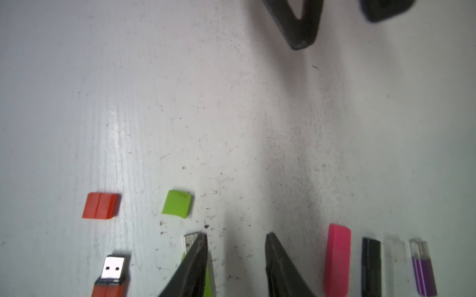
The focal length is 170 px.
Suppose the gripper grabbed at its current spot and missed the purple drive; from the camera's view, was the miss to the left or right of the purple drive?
left

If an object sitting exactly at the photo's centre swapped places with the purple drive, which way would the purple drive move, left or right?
left

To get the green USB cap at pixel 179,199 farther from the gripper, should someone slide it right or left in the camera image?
left

